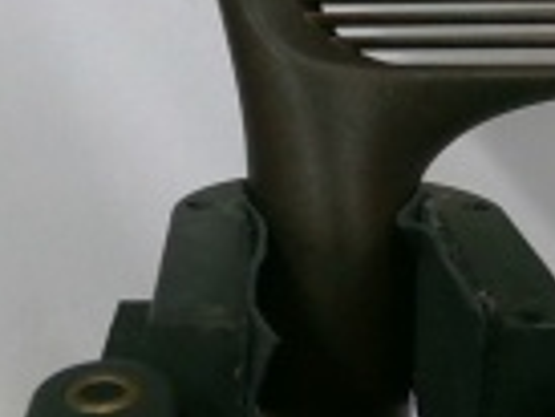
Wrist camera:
**Question:** I need to know which of the point at (366,358) and the point at (83,257) is farther from the camera.
**Answer:** point at (83,257)

**Question:** I need to know which of the point at (78,2) and the point at (484,257) is farther from the camera.
**Answer:** point at (78,2)

**Question:** I need to know which of the point at (548,2) and the point at (70,91) is farther from the camera.
**Answer:** point at (70,91)

**Question:** Estimate how far the point at (78,2) lies from the point at (83,257) in the physical scene. [cm] Digits only.
**Answer:** 8.0

**Question:** Say the depth of the point at (407,82). [cm] Digits only.
**Answer:** 8.9

**Question:** In three-dimensional space, how far apart are the point at (548,2) and the point at (484,257)? [cm] Digits only.
**Answer:** 2.8

**Question:** The point at (70,91) to the point at (407,82), how far? [cm] Digits only.
**Answer:** 16.2

